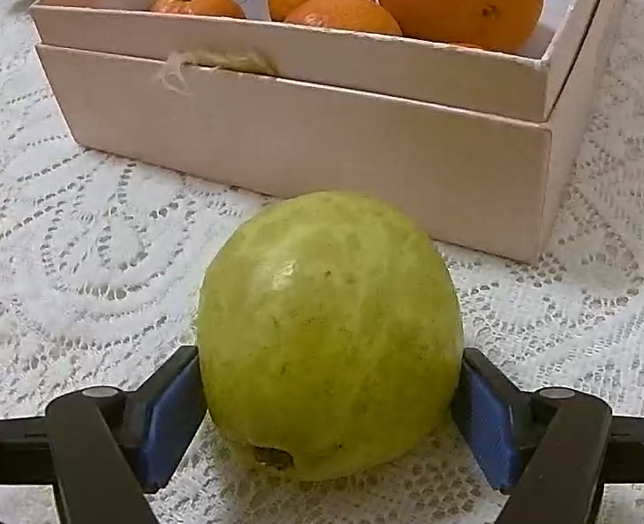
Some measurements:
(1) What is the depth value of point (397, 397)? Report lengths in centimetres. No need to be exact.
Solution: Depth: 11 cm.
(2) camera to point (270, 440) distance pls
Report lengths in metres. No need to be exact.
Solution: Roughly 0.12 m from the viewpoint.
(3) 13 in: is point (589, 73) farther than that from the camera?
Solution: no
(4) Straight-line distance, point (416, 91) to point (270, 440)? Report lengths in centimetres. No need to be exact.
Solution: Approximately 10 cm.
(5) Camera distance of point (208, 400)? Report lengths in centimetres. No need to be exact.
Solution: Approximately 12 cm.
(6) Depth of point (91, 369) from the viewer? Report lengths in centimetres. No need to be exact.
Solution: 19 cm, roughly.
